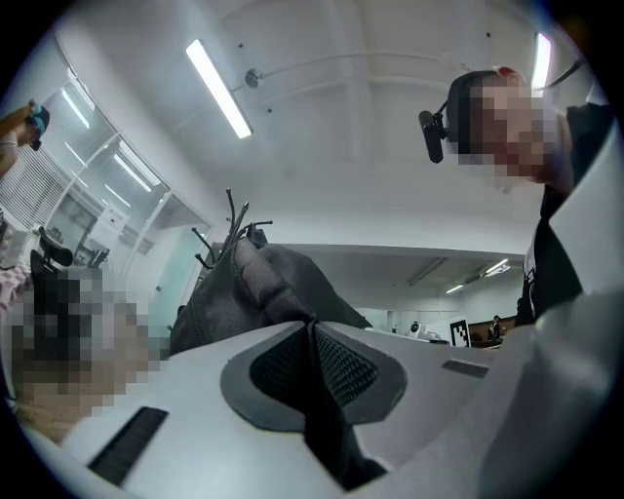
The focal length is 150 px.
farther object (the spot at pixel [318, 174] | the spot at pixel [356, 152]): the spot at pixel [318, 174]
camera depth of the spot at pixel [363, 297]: 19.3 ft
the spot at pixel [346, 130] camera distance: 6.0 ft
